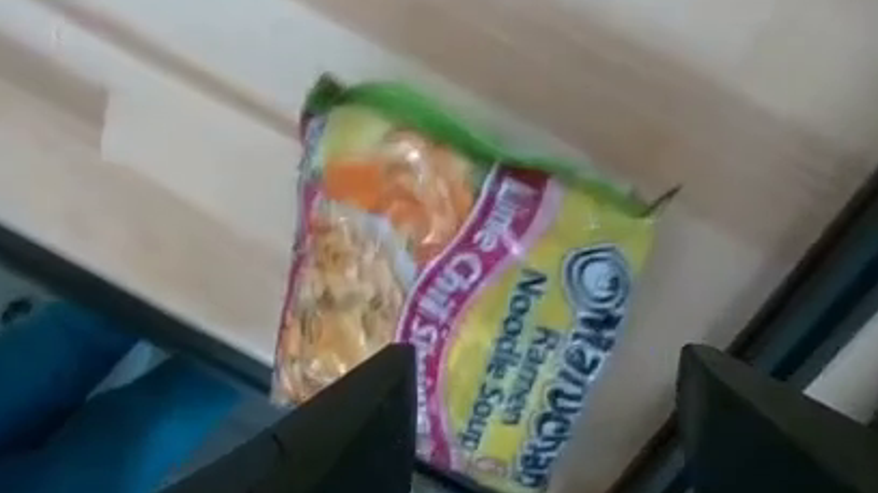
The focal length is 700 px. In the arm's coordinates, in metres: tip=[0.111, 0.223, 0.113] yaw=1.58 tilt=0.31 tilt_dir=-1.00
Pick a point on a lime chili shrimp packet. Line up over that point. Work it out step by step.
Lime chili shrimp packet: pixel (474, 248)
Spot straight below the gripper: (624, 123)
Error right in the image: about -0.036 m
Error up in the image: about -0.029 m
Image right, in the arm's axes = (cos(yaw), sin(yaw)) = (cos(1.58), sin(1.58)) = (-0.009, 1.000)
Image up, in the arm's axes = (-sin(yaw), cos(yaw)) = (-1.000, -0.009)
Move = error right * image right + error up * image up = -0.036 * (-0.009, 1.000) + (-0.029) * (-1.000, -0.009) = (0.029, -0.036) m
New position = tip + move = (0.111, 0.223) + (0.029, -0.036) = (0.140, 0.187) m
Length of the move = sqrt(0.029^2 + (-0.036)^2) = 0.046 m
Lined up to begin with (within 0.02 m)? 0.046 >= 0.02, so no
